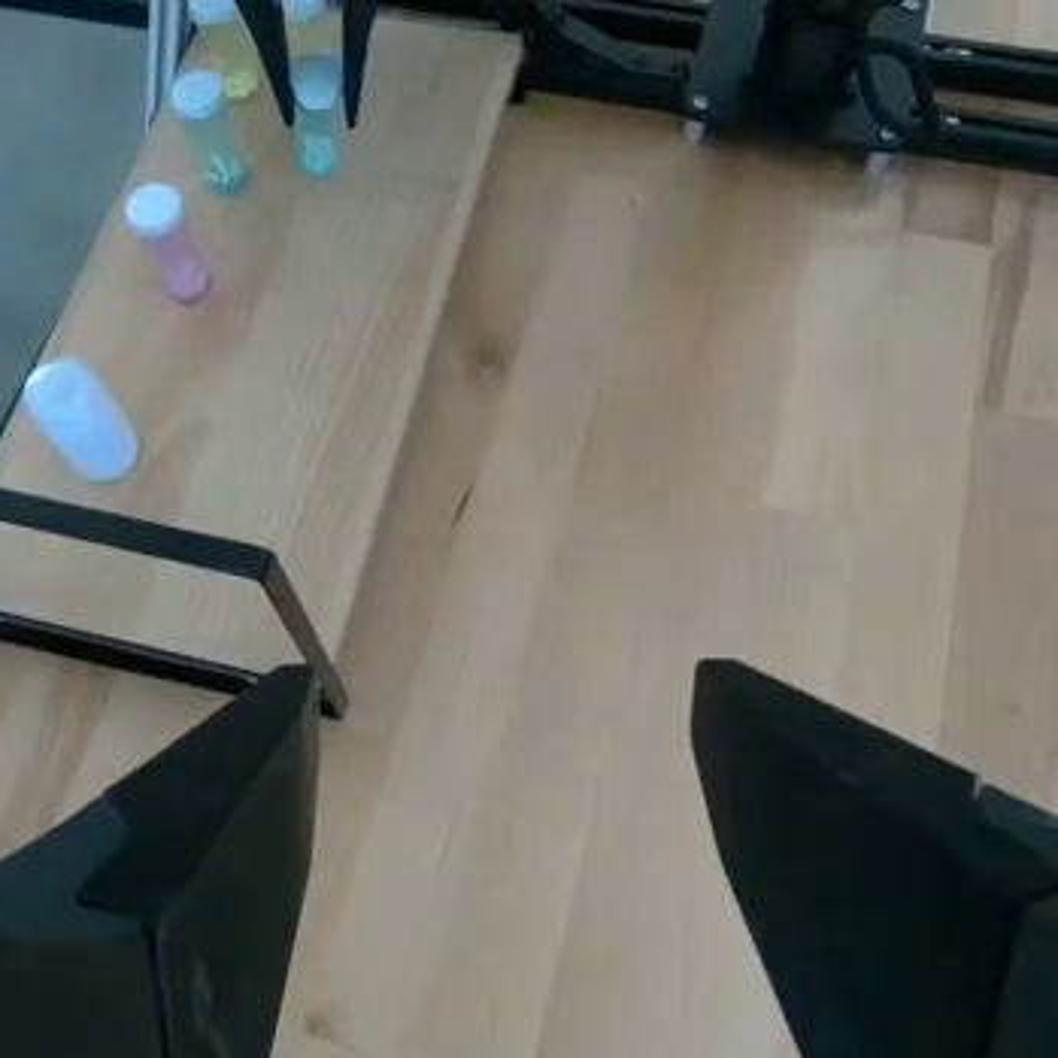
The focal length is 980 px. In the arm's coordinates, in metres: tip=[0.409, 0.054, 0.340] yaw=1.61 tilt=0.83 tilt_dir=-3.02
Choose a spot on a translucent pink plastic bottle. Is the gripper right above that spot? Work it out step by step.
Translucent pink plastic bottle: at (156, 207)
Where the gripper would land: (520, 944)
Offset right in the image ≈ -0.158 m
Offset up in the image ≈ 0.312 m
Image right, in the arm's axes = (cos(yaw), sin(yaw)) = (cos(1.61), sin(1.61)) = (-0.039, 0.999)
Image up, in the arm's axes = (-sin(yaw), cos(yaw)) = (-0.999, -0.039)
Move = offset right · image right + offset up · image up = -0.158 · (-0.039, 0.999) + 0.312 · (-0.999, -0.039) = (-0.306, -0.170) m
Target = tip + move = (0.409, 0.054) + (-0.306, -0.170) = (0.103, -0.116) m
Distance to move = √((-0.306)² + (-0.170)²) = 0.350 m
Lined up (within 0.02 m)? 0.350 ≥ 0.02, so no
